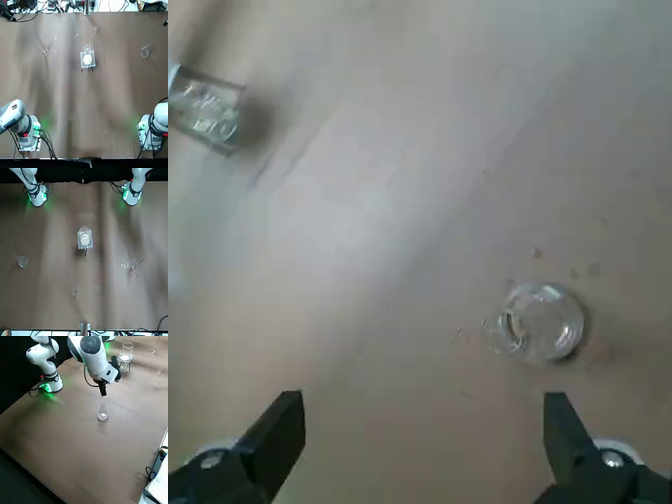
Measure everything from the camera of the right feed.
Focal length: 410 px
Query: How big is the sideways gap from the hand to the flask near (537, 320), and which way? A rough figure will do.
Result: right 104 millimetres
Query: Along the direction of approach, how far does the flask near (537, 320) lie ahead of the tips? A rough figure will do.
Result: 286 millimetres
